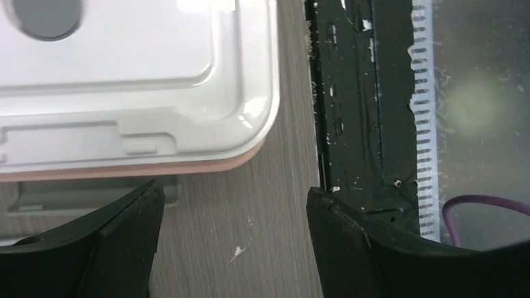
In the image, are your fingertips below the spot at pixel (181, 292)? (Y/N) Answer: N
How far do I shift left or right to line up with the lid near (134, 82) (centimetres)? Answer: left: 5 centimetres
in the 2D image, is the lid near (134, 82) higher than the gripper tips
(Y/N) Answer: Y
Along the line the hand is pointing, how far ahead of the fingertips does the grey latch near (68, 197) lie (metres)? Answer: approximately 0.08 metres
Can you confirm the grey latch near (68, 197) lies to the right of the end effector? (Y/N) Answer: N
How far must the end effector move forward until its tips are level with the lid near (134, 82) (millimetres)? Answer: approximately 39 millimetres
